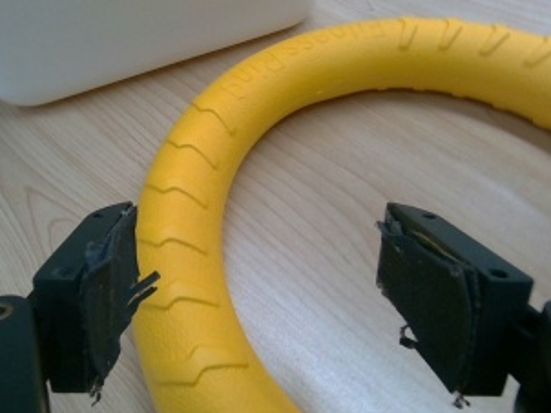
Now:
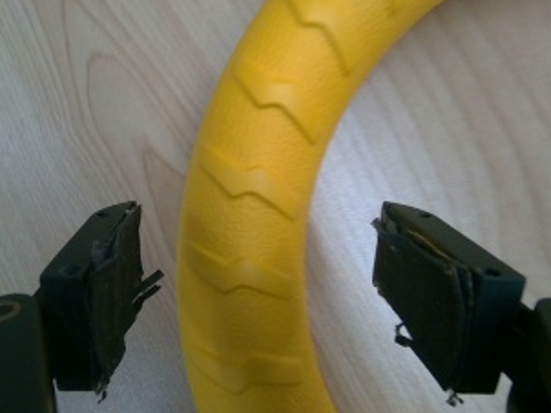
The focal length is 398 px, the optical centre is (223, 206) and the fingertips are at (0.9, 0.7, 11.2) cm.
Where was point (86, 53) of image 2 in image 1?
[47, 221]
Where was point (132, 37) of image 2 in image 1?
[79, 204]
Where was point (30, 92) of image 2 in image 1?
[4, 256]
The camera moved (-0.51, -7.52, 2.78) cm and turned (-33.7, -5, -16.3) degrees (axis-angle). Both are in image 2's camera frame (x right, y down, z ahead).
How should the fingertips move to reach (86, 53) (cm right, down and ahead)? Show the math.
Match in image 1: (47, 221)
Lens distortion: small
Without the rotation = (47, 221) rotated by (33.7, 5, 16.3) degrees = (96, -90)
Disparity in y = -90 − 53 = -143 px
Pixels from centre = -90 − 206 = -296 px
Depth = (focal length × move down − pixels from centre × move ahead) ÷ disparity = (398 × (-7.52) − (-296) × 2.78) ÷ (-143) = (-2992.96 − (-822.88)) ÷ (-143) = -2170.08 ÷ (-143) = 15.2 cm
Right of the camera = (x − centre x) × depth ÷ focal length = (86 − 223) × 15.2 ÷ 398 = -5.2 cm
Down from the camera = (y − centre y) × depth ÷ focal length = (53 − 206) × 15.2 ÷ 398 = -5.8 cm
From the fingertips = (right, down, depth) − fingertips = (-5.2, -5.8, 15.2) − (0.9, 0.7, 11.2) = (-6.1, -6.5, 4.0) cm
Between the fingers? no
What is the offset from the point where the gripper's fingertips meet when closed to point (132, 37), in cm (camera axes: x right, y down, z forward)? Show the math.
Match in image 1: (79, 204)
Lens distortion: small
Without the rotation = (79, 204) rotated by (33.7, 5, 16.3) degrees = (135, -104)
Disparity in y = -104 − 37 = -141 px
Pixels from centre = -104 − 206 = -310 px
Depth = (focal length × move down − pixels from centre × move ahead) ÷ disparity = (398 × (-7.52) − (-310) × 2.78) ÷ (-141) = (-2992.96 − (-861.8)) ÷ (-141) = -2131.16 ÷ (-141) = 15.1 cm
Right of the camera = (x − centre x) × depth ÷ focal length = (132 − 223) × 15.1 ÷ 398 = -3.5 cm
Down from the camera = (y − centre y) × depth ÷ focal length = (37 − 206) × 15.1 ÷ 398 = -6.4 cm
From the fingertips = (right, down, depth) − fingertips = (-3.5, -6.4, 15.1) − (0.9, 0.7, 11.2) = (-4.4, -7.1, 3.9) cm
Between the fingers? no
